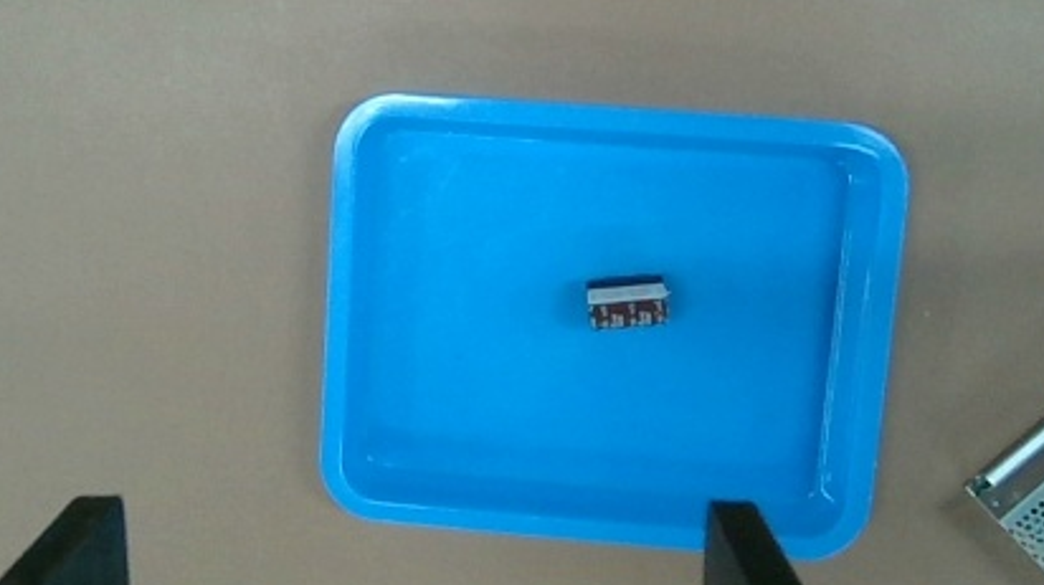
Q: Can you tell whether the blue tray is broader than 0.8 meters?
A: no
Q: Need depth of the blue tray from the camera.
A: 0.62 meters
